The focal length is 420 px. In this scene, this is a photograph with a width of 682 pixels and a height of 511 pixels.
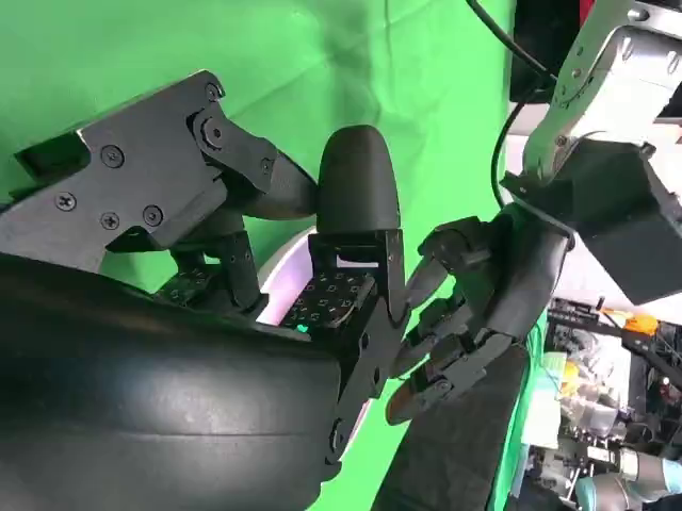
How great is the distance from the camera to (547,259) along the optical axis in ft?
0.732

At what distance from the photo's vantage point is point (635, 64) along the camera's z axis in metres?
0.183

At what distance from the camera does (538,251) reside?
0.223 metres

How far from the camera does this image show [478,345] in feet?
0.790

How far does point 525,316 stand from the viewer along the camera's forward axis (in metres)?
0.232
